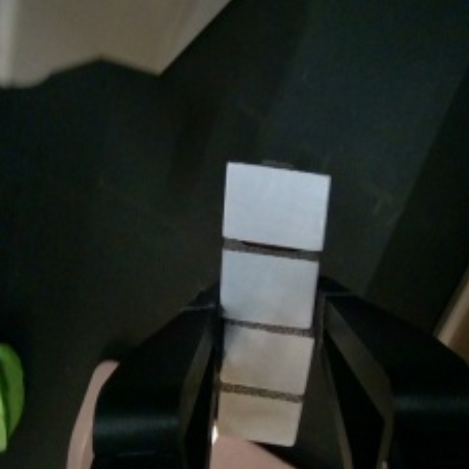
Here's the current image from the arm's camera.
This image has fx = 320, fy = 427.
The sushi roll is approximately 33 millimeters in width.
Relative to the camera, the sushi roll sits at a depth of 110 millimeters.
